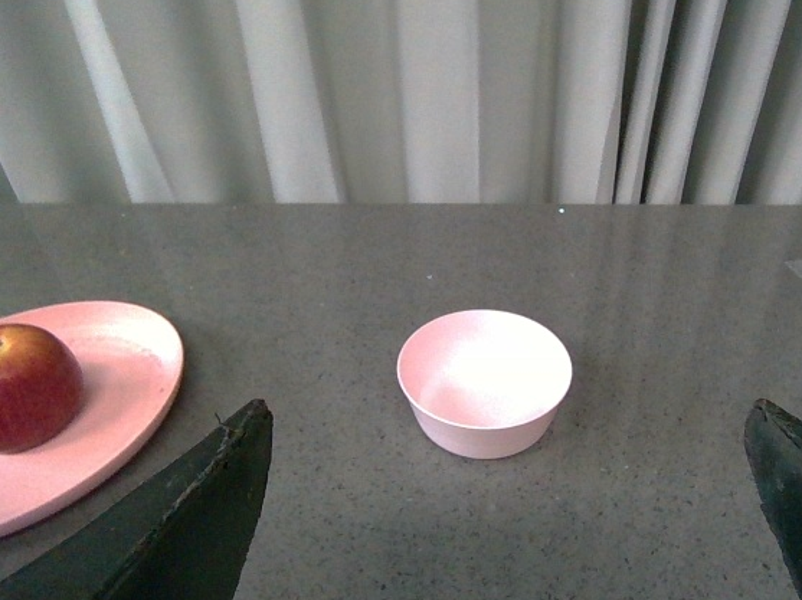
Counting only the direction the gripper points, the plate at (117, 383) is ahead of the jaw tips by 27 centimetres.
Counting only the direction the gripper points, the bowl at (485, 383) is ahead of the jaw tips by 27 centimetres.
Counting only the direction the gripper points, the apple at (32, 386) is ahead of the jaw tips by 21 centimetres.
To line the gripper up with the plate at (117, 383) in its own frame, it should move 27 centimetres left and 21 centimetres down.
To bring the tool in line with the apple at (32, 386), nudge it left.
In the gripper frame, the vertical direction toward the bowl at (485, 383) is down.
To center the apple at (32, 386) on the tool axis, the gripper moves 29 centimetres left and 17 centimetres down.
